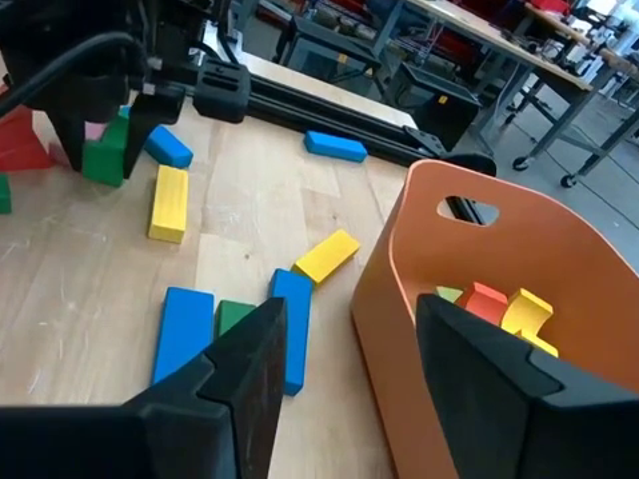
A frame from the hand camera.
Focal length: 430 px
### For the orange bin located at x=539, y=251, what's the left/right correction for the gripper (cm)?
Right 18.4 cm

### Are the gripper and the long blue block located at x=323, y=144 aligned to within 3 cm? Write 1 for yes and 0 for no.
1

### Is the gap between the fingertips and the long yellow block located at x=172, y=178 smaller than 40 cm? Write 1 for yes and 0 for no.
1

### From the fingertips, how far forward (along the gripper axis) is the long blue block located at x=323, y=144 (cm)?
40.1 cm

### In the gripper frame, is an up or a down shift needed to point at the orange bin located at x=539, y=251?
Down

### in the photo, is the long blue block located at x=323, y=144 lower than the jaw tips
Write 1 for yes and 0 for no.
0

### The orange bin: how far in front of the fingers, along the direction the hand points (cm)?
23.9 cm

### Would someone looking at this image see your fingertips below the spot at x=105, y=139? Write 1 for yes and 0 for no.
1

